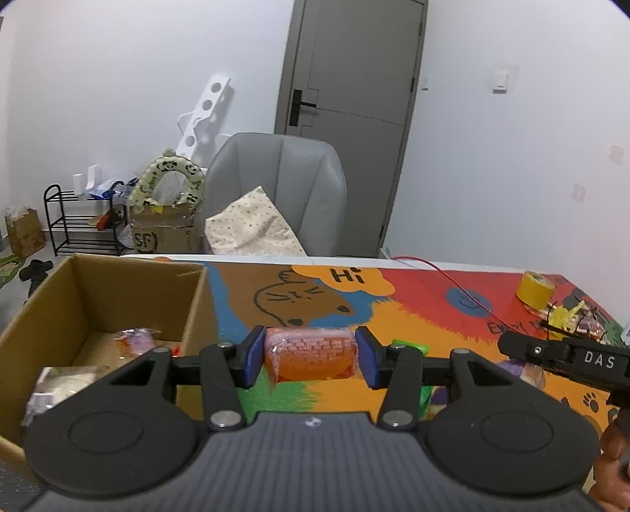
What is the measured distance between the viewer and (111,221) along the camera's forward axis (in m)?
1.571

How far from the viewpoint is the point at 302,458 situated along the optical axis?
47 millimetres

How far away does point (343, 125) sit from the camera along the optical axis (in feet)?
5.634

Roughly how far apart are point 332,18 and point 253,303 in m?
1.855

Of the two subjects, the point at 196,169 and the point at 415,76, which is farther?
the point at 415,76

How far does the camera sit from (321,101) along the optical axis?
1.625m

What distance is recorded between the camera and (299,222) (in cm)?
100.8

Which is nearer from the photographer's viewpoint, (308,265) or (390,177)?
(308,265)

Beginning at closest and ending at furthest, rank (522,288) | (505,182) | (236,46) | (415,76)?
(522,288) < (505,182) < (236,46) < (415,76)

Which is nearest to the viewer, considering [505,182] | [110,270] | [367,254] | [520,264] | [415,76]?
[110,270]

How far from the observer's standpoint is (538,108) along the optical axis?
74.5 cm

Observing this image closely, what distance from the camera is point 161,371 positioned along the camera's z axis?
0.080 metres

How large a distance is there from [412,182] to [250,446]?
1.908 meters

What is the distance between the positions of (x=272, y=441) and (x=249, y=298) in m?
0.349

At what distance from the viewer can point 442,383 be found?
9.3cm

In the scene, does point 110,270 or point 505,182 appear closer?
point 110,270

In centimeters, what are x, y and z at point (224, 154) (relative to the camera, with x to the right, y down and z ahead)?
(-29.3, -36.3, 90.0)

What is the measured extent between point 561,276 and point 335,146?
4.936 ft

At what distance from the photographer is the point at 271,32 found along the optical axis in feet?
4.460

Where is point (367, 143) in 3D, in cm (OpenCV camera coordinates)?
(35.7, -78.7, 179.9)

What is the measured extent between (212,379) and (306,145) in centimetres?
99.7

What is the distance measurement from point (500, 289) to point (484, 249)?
0.716 m

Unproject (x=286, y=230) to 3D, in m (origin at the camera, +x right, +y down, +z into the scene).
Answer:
(-0.086, -0.108, 0.962)
